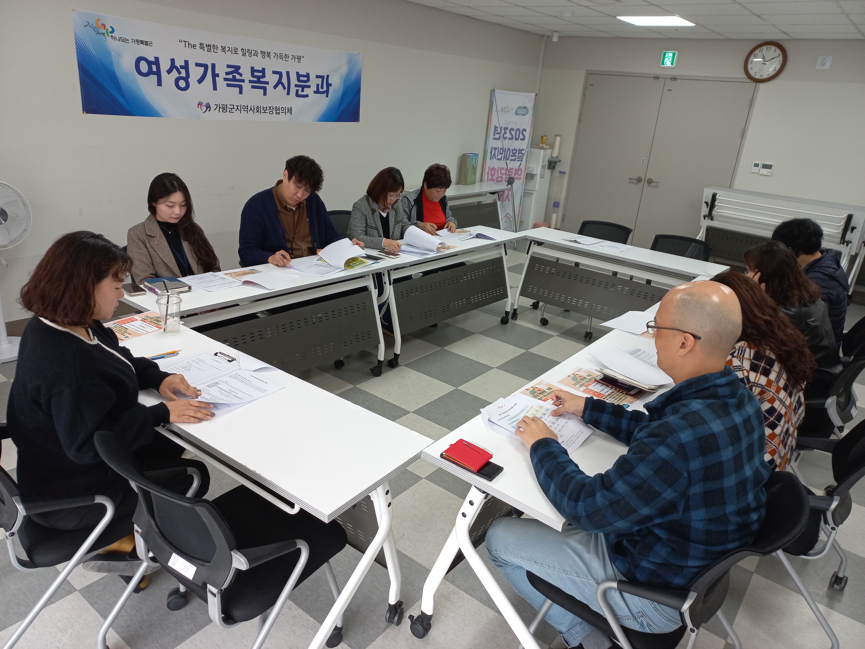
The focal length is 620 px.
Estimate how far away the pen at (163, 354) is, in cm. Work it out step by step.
Edges: (147, 358), (180, 351)
Physical size parallel to the image plane ≈ 12.1 cm
Apparent size = √((180 − 147)² + (358 − 351)²) = 34 px
Depth = focal length × physical size / apparent size = 620 × 12.1 / 34 = 220.6 cm
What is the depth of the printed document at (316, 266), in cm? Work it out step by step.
Edges: (292, 259), (342, 271)
Physical size parallel to the image plane ≈ 28.4 cm
Apparent size = √((342 − 292)² + (271 − 259)²) = 51 px
Depth = focal length × physical size / apparent size = 620 × 28.4 / 51 = 345.3 cm
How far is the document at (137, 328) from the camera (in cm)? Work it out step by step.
Edges: (114, 331), (161, 317)
Physical size parallel to the image plane ≈ 19.4 cm
Apparent size = √((161 − 114)² + (331 − 317)²) = 49 px
Depth = focal length × physical size / apparent size = 620 × 19.4 / 49 = 245.5 cm
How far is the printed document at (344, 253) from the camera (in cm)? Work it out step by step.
Edges: (318, 254), (364, 252)
Physical size parallel to the image plane ≈ 27.1 cm
Apparent size = √((364 − 318)² + (254 − 252)²) = 46 px
Depth = focal length × physical size / apparent size = 620 × 27.1 / 46 = 365.3 cm
